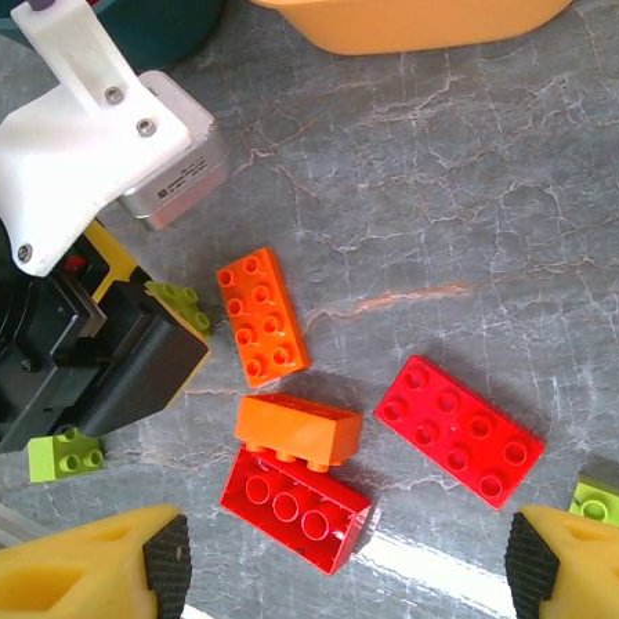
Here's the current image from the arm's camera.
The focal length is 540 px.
the orange brick near (252, 283) major axis length	6 cm
sensor-to-orange tub distance	23 cm
the orange brick near (252, 283) distance to camera	27 cm
